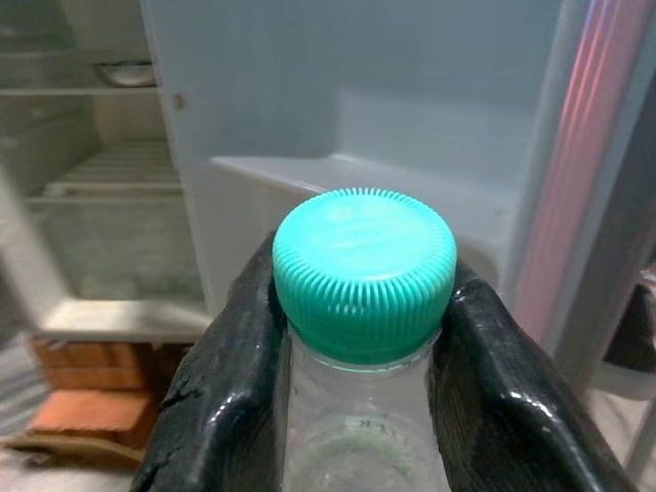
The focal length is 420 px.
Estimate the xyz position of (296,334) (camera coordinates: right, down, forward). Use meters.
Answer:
(-0.005, 0.016, 0.072)

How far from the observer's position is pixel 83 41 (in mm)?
853

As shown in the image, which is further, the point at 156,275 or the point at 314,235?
the point at 156,275

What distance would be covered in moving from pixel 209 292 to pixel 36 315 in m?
0.483

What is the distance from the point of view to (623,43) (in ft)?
0.575

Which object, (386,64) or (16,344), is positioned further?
(16,344)

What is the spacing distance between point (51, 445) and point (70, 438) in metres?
0.035

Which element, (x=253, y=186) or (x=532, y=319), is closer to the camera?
(x=532, y=319)

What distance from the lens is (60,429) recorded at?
31.68 inches

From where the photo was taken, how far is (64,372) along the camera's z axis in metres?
0.850

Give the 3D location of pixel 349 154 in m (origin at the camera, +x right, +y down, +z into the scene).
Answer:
(0.021, -0.079, 0.368)

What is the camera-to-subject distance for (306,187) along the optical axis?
0.335m

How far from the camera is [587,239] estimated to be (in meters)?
0.232

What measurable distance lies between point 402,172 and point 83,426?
82.6 cm

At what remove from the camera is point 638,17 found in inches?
6.75

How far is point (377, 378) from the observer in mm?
74

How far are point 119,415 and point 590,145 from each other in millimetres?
910
